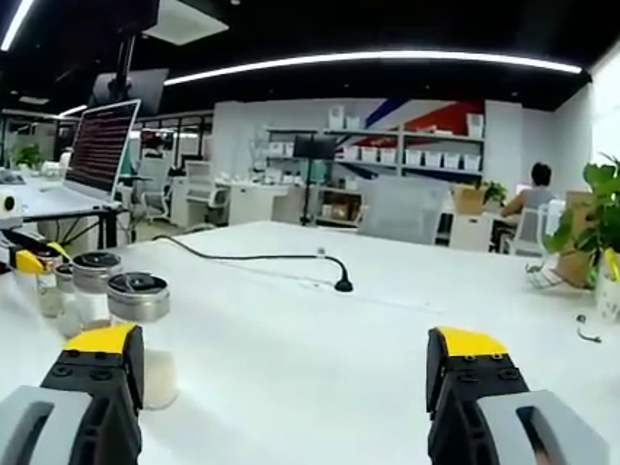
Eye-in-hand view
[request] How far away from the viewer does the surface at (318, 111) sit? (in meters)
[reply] About 5.29 meters
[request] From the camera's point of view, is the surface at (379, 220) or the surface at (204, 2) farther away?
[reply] The surface at (204, 2)
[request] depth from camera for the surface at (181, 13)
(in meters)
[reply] About 2.30 meters
